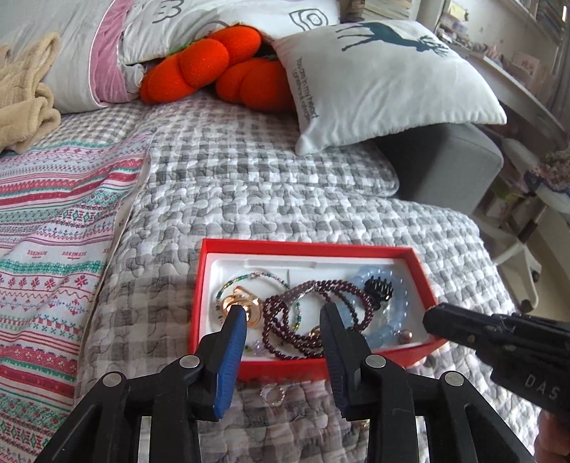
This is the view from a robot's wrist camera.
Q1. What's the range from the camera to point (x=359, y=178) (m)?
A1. Approximately 0.42 m

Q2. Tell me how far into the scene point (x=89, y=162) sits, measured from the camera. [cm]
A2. Approximately 38 cm

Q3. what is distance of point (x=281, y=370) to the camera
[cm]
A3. Approximately 15 cm

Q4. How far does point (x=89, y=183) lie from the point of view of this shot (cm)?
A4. Approximately 33 cm

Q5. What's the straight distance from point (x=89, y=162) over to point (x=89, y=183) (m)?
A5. Approximately 0.09 m

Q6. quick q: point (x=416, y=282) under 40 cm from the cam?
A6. Yes

